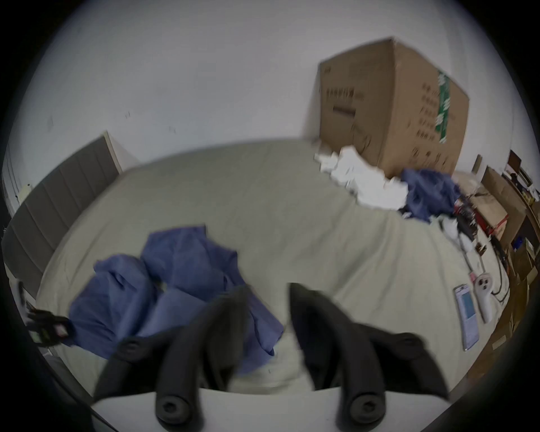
> Which is the closer of the two, the spot at pixel (386, 159) or the spot at pixel (171, 120)?
[1] the spot at pixel (386, 159)
[2] the spot at pixel (171, 120)
1
> Which is the closer of the two, the spot at pixel (260, 219) or the spot at pixel (344, 100)?
[1] the spot at pixel (260, 219)
[2] the spot at pixel (344, 100)
1
> Which is the closer of the two, the spot at pixel (339, 187) or the spot at pixel (207, 230)?
[1] the spot at pixel (339, 187)
[2] the spot at pixel (207, 230)
2
> What's the camera's distance to the spot at pixel (277, 227)?
[1] 229 millimetres
[2] 328 millimetres
[3] 112 millimetres
[4] 160 millimetres
2
> What's the length of the vector from the spot at pixel (260, 219) to the spot at pixel (339, 187)?
[1] 173 millimetres
[2] 253 millimetres
[3] 118 millimetres
2
> Estimate how far the spot at pixel (207, 230) lies from the spot at pixel (277, 227) in the physical scene.
[1] 83 millimetres
[2] 152 millimetres
2
> Calculate the distance from the spot at pixel (386, 159) to the spot at pixel (171, 120).
[1] 1130 millimetres
[2] 154 millimetres
[3] 581 millimetres
[4] 299 millimetres
1
